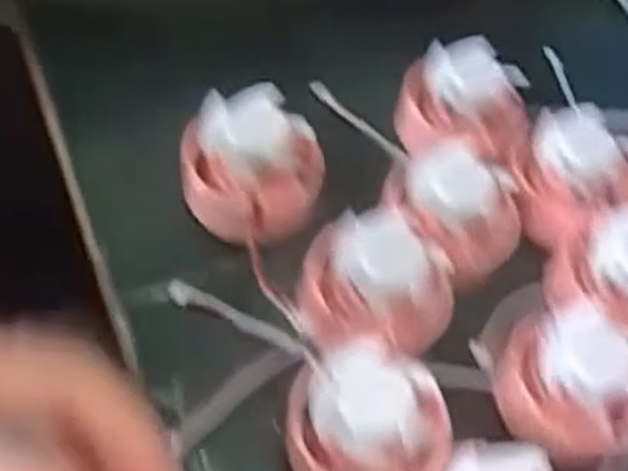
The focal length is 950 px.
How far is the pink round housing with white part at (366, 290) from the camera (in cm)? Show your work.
Edge pixels: (297, 287), (454, 287)
Actual size ≈ 5.8 cm
Size in pixels = 454 − 297 = 157 px
Distance from the camera = focal length × actual size ÷ size in pixels = 950 × 5.8 ÷ 157 = 35.1 cm
